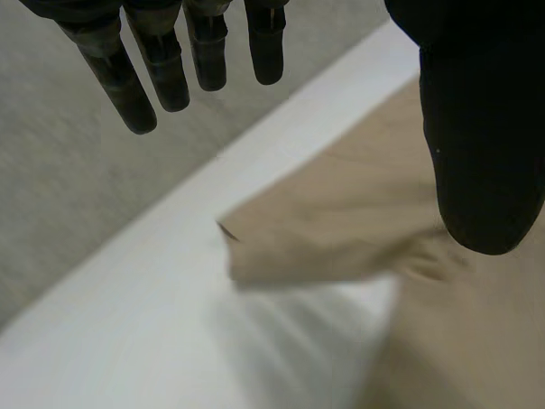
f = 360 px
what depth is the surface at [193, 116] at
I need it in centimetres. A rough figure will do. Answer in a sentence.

The distance between the lens and the surface at [193, 116] is 73 centimetres.

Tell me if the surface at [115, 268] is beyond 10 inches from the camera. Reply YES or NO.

YES

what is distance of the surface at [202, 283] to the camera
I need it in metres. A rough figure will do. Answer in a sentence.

The surface at [202, 283] lies at roughly 0.48 metres from the camera.

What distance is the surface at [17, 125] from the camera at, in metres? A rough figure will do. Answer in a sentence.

From the lens, the surface at [17, 125] is about 0.59 metres away.

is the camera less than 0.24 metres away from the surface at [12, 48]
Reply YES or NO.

NO

